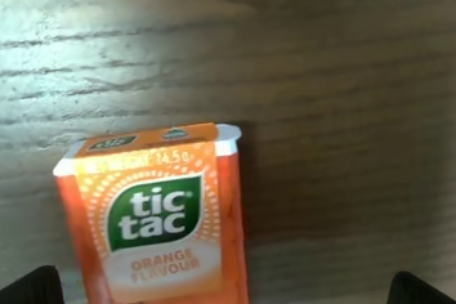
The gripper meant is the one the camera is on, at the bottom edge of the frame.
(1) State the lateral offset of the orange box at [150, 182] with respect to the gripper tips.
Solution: I'd say 14 millimeters left.
